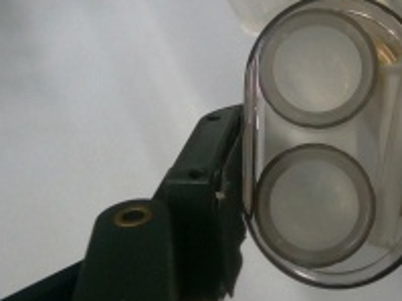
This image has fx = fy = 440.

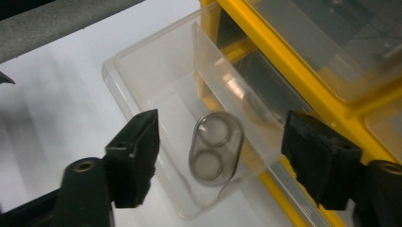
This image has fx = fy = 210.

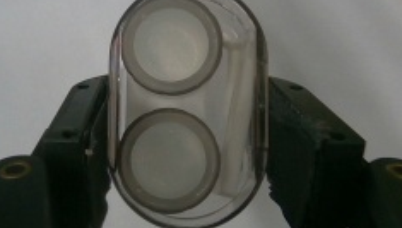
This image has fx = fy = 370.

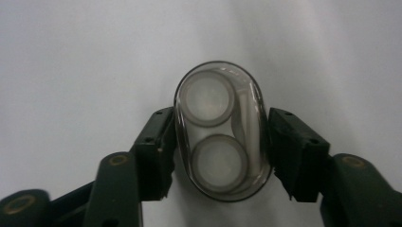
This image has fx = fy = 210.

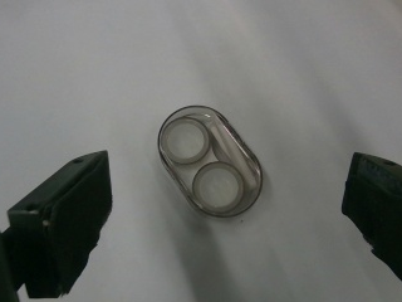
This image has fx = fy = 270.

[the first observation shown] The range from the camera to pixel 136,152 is 12.9 in.
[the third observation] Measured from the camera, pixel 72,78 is 9.2 in away.
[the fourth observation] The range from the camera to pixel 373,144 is 4.3 in.
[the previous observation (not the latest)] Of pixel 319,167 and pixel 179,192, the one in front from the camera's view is pixel 319,167.
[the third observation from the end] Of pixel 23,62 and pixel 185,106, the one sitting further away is pixel 23,62.
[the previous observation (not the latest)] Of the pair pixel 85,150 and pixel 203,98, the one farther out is pixel 85,150.
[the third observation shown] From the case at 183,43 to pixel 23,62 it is 7.7 in.
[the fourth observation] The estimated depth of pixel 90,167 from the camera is 4.2 in.
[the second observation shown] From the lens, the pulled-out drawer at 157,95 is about 8.7 in away.
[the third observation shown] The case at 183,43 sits 3.0 in from the camera.
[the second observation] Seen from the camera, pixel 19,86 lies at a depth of 13.8 in.
